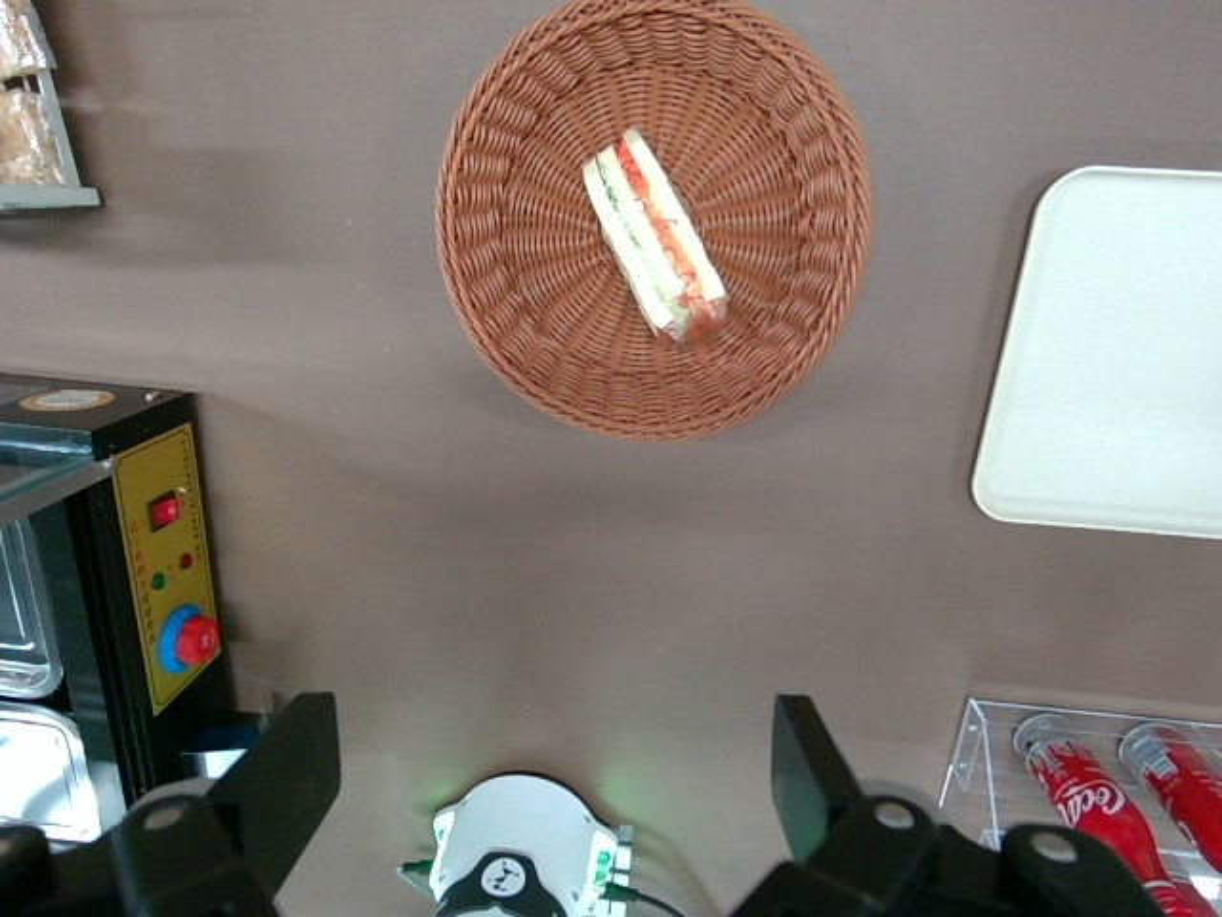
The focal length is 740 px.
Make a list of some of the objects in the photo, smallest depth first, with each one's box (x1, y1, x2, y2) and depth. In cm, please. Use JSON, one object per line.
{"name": "wrapped sandwich", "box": [582, 130, 726, 342], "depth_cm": 44.7}
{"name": "brown wicker basket", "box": [437, 0, 871, 439], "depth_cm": 51.5}
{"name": "gray rack", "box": [0, 69, 101, 214], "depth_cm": 54.1}
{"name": "white tray", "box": [972, 166, 1222, 537], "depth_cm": 56.2}
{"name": "red soda bottle", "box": [1014, 714, 1199, 917], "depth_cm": 56.8}
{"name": "black and yellow oven", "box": [0, 374, 233, 844], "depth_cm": 57.7}
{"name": "metal tray", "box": [0, 520, 63, 699], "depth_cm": 60.4}
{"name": "red soda bottle", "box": [1121, 722, 1222, 871], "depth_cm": 62.6}
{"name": "metal tray", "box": [0, 703, 101, 842], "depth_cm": 64.3}
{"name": "clear plastic bin", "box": [939, 699, 1222, 909], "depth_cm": 69.0}

